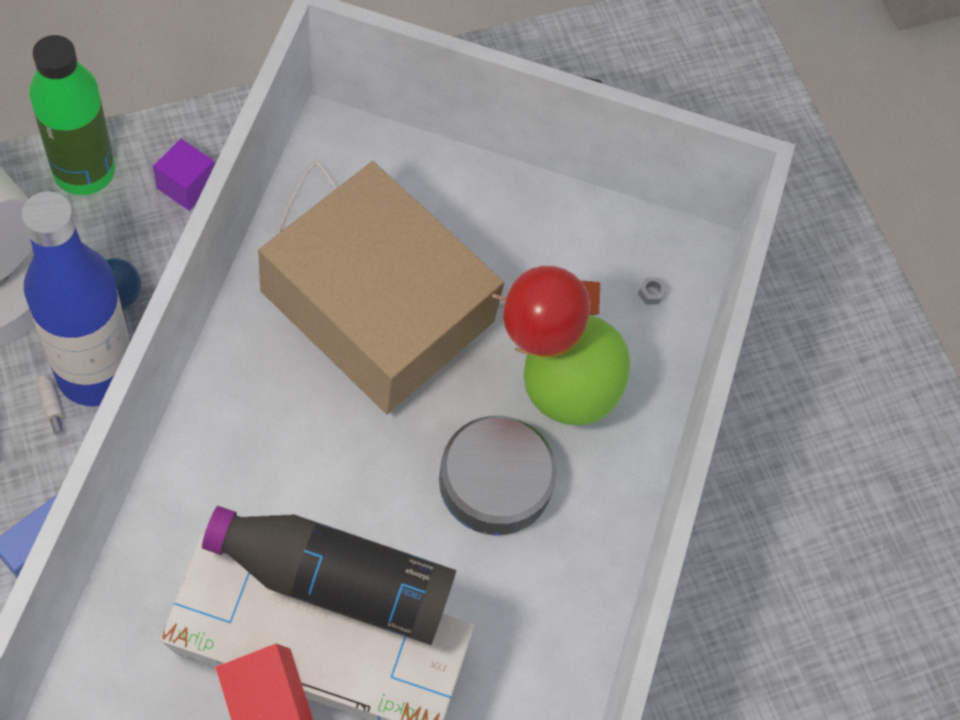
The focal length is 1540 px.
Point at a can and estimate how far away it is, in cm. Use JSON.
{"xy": [497, 475], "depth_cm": 111.7}
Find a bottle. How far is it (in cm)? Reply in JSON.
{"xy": [72, 302], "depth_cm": 101.7}
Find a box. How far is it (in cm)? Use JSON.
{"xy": [379, 285], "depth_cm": 111.6}
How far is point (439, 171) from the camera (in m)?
1.267
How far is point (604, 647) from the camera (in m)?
1.104
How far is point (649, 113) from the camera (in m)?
1.171
